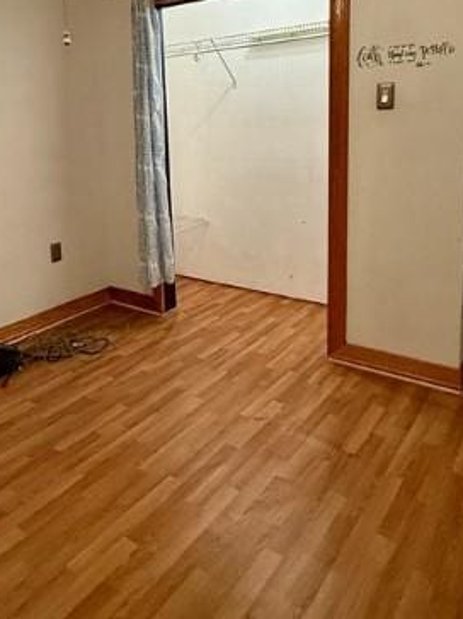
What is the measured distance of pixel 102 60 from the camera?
3.08 meters

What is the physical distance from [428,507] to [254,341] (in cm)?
141

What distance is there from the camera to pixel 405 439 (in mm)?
2251

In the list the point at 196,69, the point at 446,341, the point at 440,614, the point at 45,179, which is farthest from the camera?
the point at 196,69

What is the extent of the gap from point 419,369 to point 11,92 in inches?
105

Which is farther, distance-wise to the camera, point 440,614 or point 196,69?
point 196,69

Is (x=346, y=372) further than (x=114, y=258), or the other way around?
(x=114, y=258)

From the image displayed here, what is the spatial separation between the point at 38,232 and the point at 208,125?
1564 millimetres

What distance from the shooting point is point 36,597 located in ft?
5.14

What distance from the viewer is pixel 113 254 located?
11.7 ft

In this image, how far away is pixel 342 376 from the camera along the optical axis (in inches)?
107

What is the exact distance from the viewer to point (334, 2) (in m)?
2.24

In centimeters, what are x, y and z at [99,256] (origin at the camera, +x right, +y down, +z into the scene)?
(-95, -40, 356)

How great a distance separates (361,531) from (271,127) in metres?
2.61

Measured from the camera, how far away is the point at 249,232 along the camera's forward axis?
386 centimetres

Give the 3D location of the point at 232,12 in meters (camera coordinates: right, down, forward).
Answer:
(0.01, -2.17, 3.37)

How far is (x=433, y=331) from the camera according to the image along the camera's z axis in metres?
2.52

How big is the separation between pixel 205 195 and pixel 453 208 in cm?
214

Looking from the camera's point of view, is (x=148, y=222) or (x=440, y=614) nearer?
(x=440, y=614)

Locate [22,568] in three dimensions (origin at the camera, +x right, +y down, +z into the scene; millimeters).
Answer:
(-627, 735, 1650)

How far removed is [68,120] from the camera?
310 cm

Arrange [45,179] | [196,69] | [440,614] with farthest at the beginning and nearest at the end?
[196,69], [45,179], [440,614]

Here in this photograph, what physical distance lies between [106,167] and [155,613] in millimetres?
2618
